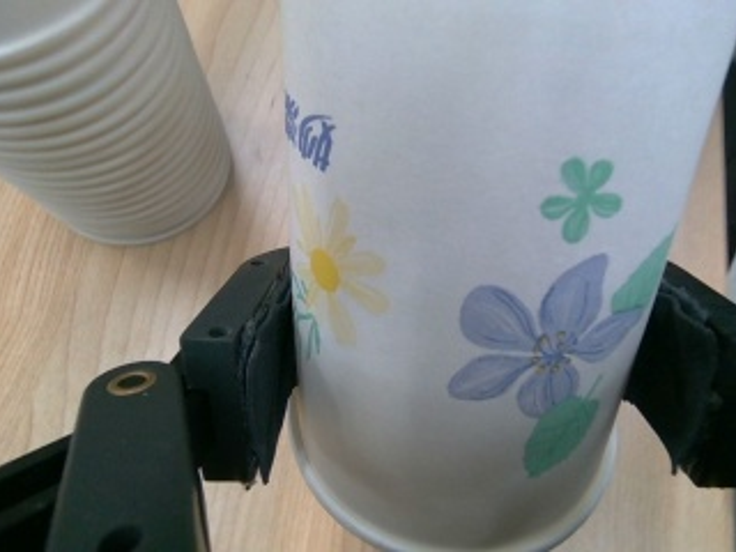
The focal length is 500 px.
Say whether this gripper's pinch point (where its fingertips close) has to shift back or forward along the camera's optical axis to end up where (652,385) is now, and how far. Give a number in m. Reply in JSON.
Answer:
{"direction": "back", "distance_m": 0.028}

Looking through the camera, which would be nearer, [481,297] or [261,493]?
[481,297]

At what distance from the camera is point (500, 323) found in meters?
0.06

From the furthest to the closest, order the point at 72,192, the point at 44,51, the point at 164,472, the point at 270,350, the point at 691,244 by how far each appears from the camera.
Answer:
1. the point at 691,244
2. the point at 72,192
3. the point at 44,51
4. the point at 270,350
5. the point at 164,472

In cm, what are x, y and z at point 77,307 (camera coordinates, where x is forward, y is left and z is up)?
(18.9, 10.5, -1.1)

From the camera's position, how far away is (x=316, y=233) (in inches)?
2.62

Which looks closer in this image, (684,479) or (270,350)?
(270,350)

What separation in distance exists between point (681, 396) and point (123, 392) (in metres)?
0.08

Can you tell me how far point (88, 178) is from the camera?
0.15 meters

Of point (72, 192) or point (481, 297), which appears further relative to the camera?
point (72, 192)

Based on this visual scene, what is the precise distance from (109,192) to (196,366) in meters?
0.11

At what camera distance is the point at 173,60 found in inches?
5.43

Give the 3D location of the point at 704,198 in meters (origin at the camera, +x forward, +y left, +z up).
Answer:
(0.216, -0.154, 0.035)

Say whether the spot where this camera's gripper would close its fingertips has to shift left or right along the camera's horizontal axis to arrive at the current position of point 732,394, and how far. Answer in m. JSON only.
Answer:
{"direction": "right", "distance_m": 0.034}

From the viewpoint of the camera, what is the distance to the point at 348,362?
0.07m

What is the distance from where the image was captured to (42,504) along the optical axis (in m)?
0.06

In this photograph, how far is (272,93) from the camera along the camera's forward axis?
0.22 metres

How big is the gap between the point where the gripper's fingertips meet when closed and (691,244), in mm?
160

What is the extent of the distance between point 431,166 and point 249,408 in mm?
44

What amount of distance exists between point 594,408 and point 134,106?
130 mm

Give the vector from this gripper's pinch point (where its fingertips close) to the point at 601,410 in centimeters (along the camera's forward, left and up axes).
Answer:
(-3.7, -1.8, -1.8)

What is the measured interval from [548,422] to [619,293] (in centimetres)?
2.1

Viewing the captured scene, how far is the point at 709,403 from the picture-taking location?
68 mm

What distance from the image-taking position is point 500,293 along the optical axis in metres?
0.06

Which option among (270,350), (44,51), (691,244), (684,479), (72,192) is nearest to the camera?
(270,350)

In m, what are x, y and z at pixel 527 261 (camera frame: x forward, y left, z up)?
(0.057, -0.019, 0.002)

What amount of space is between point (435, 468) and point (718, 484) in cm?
4.4
